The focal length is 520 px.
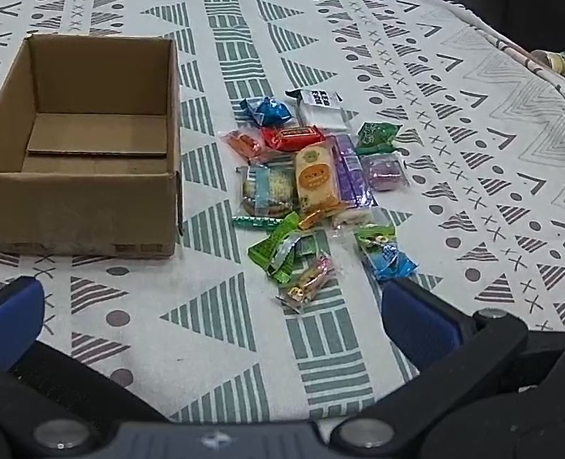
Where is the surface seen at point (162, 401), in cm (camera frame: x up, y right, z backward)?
(-12.7, -8.2, -35.5)

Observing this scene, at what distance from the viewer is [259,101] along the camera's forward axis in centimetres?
60.3

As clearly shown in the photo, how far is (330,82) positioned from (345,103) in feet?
0.15

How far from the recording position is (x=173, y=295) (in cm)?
41.1

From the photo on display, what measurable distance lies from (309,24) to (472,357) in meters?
0.73

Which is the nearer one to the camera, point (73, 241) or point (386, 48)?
point (73, 241)

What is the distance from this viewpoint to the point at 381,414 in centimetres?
7.0

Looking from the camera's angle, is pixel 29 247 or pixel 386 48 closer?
pixel 29 247

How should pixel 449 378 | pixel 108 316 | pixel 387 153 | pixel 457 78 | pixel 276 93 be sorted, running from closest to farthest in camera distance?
pixel 449 378 < pixel 108 316 < pixel 387 153 < pixel 276 93 < pixel 457 78

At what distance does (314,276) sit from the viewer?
43.9cm

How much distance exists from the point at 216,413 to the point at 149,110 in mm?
324

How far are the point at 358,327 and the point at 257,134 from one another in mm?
225

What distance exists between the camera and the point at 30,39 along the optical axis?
1.454ft

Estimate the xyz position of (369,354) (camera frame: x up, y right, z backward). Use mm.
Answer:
(-104, 73, -418)

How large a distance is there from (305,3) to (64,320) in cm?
63.4

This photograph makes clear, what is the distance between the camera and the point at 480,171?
23.60 inches

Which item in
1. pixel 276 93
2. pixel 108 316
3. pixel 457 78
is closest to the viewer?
pixel 108 316

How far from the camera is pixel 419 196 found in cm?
55.0

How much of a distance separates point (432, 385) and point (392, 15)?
0.84 metres

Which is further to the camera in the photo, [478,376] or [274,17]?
[274,17]

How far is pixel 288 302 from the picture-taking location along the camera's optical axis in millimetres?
427

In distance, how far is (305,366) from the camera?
40.3 cm

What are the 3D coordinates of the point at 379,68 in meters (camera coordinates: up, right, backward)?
(0.222, 0.140, -0.699)
